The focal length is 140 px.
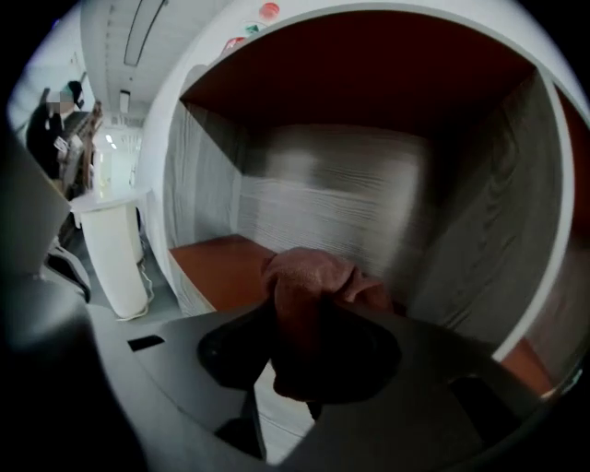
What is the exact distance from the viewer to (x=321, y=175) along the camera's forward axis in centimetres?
17.2

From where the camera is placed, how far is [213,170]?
0.613 feet

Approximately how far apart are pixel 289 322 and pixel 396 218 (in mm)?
151

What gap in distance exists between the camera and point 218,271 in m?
0.151

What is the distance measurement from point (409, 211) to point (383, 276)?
8.3 cm

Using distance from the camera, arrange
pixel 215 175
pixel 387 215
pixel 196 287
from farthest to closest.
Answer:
pixel 215 175 → pixel 387 215 → pixel 196 287

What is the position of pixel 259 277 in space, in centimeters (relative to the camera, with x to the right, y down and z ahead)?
(-4.4, 5.3, 15.8)

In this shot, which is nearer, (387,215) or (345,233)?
(387,215)

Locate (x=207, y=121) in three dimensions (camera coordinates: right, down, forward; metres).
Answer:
(-0.126, -0.161, 0.147)

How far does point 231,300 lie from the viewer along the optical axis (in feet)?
0.387

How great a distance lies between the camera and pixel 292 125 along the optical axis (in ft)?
0.582

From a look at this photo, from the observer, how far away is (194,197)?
6.93 inches

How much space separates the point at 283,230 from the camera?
0.701 ft

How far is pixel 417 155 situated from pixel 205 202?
292mm

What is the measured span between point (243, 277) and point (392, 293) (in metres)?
0.186

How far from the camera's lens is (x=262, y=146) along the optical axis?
8.18 inches

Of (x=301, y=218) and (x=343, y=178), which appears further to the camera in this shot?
(x=301, y=218)

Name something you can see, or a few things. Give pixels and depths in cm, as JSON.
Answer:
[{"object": "bunched reddish-brown cloth", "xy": [309, 277], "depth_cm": 9.2}]
